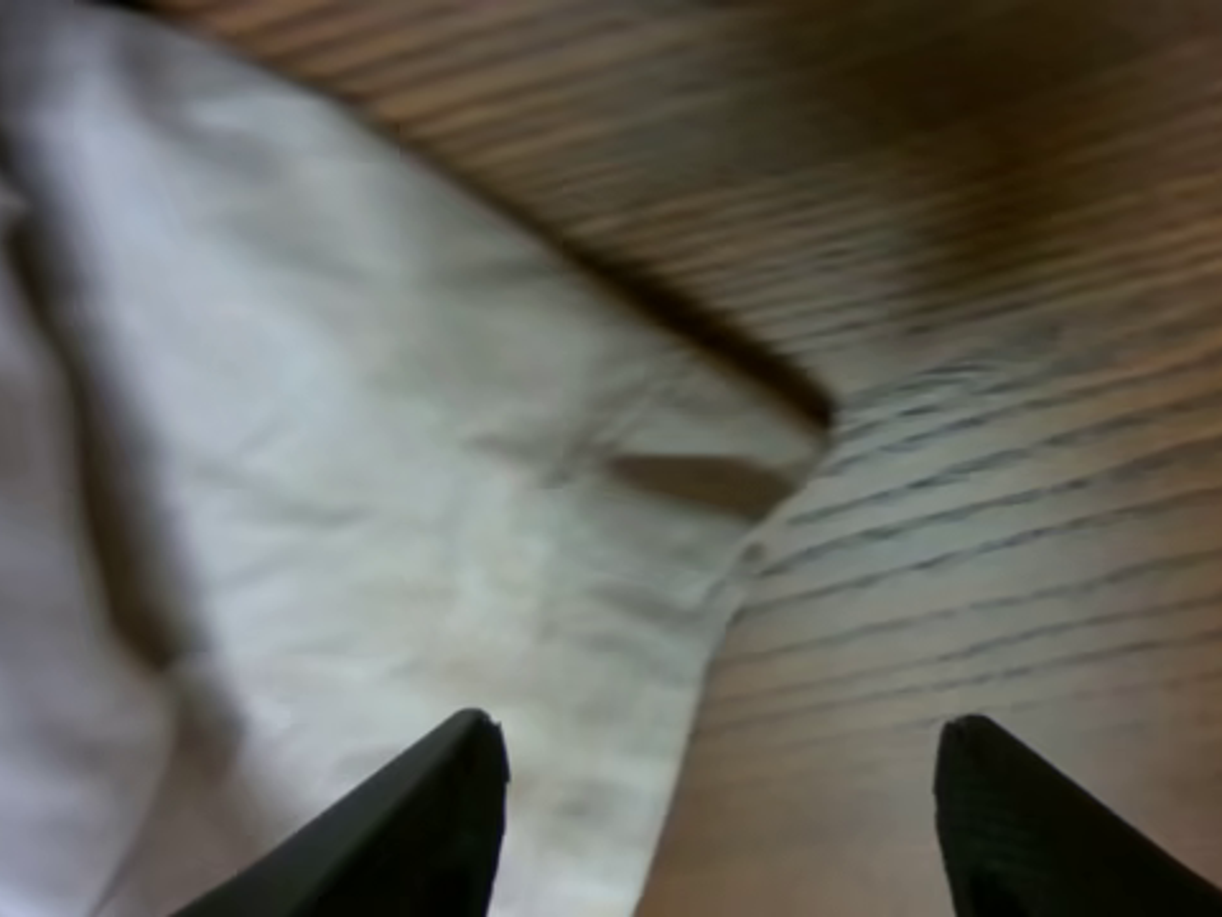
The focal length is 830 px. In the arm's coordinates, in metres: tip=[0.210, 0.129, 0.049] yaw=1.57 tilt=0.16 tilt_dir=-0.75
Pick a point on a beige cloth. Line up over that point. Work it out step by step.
Beige cloth: pixel (451, 482)
Going straight down, the gripper lands at: (755, 488)
Gap right in the image ≈ -0.055 m
Gap up in the image ≈ -0.004 m
Image right, in the arm's axes = (cos(yaw), sin(yaw)) = (cos(1.57), sin(1.57)) = (0.001, 1.000)
Image up, in the arm's axes = (-sin(yaw), cos(yaw)) = (-1.000, 0.001)
Move = gap right * image right + gap up * image up = -0.055 * (0.001, 1.000) + (-0.004) * (-1.000, 0.001) = (0.004, -0.055) m
Target = tip + move = (0.210, 0.129) + (0.004, -0.055) = (0.214, 0.074) m
Length of the move = sqrt(0.004^2 + (-0.055)^2) = 0.055 m
Lined up before the move (within 0.02 m)? 0.055 >= 0.02, so no
